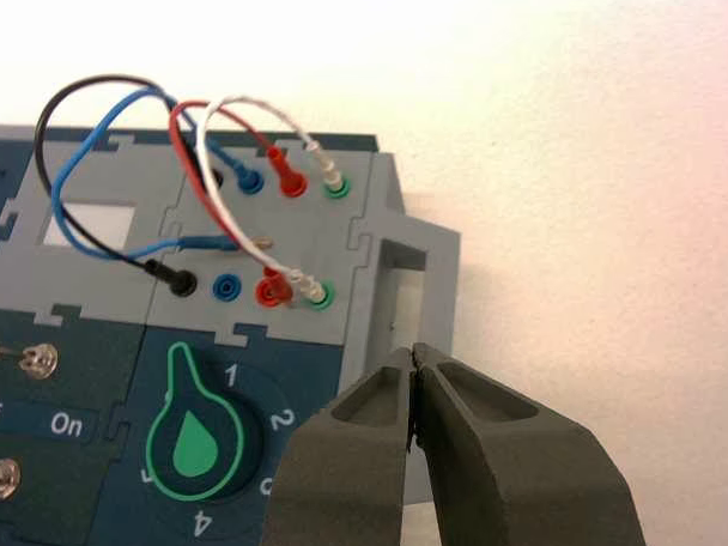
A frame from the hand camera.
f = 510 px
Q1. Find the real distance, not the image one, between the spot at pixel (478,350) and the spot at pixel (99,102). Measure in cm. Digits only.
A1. 35.5

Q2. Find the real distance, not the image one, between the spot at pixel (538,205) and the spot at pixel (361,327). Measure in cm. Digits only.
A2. 16.2

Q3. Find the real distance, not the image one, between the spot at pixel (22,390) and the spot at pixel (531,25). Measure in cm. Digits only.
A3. 39.1

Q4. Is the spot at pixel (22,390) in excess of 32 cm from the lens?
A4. No

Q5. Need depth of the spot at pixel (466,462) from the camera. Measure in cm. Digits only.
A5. 8.8

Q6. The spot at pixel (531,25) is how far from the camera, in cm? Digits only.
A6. 36.8

